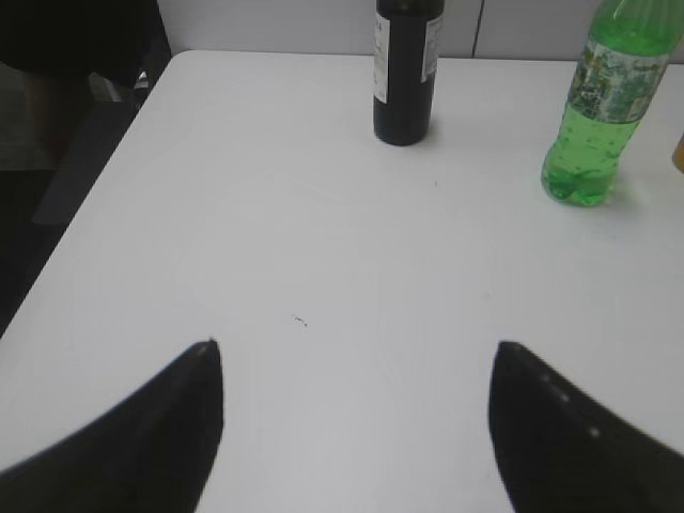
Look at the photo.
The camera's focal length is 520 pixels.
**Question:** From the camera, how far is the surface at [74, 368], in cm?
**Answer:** 35.3

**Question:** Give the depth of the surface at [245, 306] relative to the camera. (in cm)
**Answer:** 39.1

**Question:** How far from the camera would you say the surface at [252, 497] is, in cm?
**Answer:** 30.2

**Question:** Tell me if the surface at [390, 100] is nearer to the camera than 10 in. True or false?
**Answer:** false

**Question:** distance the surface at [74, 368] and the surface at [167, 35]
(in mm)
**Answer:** 450

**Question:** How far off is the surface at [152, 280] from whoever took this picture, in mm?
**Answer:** 404

